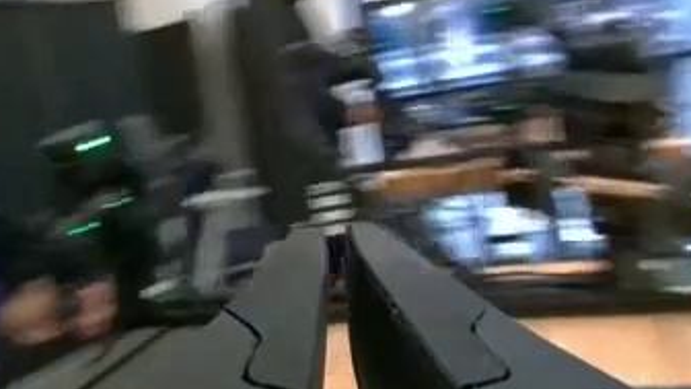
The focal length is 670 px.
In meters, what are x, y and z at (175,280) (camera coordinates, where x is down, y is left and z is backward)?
(0.121, 0.241, -0.942)

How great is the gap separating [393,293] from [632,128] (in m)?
0.53

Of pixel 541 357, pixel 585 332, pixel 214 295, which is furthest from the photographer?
pixel 214 295

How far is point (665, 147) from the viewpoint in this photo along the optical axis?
0.54 m

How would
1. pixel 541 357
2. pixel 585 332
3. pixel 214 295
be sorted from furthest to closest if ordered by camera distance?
pixel 214 295
pixel 585 332
pixel 541 357

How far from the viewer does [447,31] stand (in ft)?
12.90

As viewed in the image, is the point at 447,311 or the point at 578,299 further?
the point at 578,299

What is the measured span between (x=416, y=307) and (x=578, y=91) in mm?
538

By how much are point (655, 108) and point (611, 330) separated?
24.3 cm

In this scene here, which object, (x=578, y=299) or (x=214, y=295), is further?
(x=214, y=295)

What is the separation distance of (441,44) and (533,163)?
349.9 centimetres

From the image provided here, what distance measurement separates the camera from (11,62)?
2869mm

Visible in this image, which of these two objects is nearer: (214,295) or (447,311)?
(447,311)

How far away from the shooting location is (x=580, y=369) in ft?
0.22

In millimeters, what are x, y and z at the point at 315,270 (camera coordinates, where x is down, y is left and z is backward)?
(10, 4, -88)

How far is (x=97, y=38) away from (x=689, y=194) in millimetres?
3283

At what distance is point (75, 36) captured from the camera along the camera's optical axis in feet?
10.46

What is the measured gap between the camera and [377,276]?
3.43 inches

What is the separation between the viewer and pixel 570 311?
0.73 meters

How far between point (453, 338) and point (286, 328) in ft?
0.06

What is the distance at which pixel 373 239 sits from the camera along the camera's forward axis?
0.10 metres

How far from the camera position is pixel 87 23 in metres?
3.27

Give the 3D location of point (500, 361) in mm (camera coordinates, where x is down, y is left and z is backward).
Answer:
(15, -14, -66)
